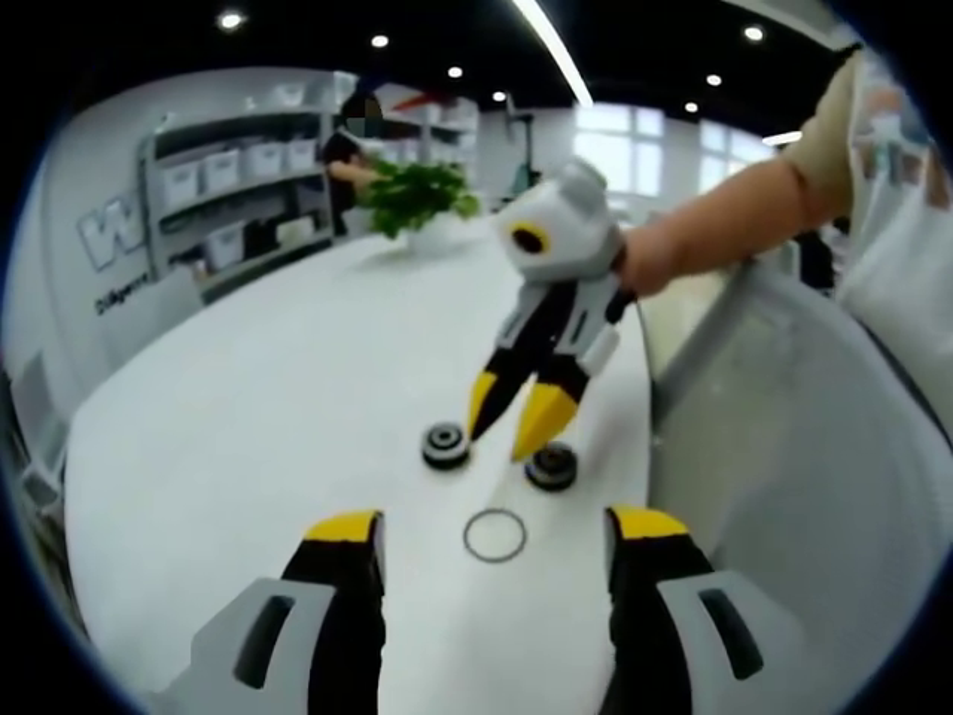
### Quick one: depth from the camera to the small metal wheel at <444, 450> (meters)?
0.250m

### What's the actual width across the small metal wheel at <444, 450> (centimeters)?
3.8cm

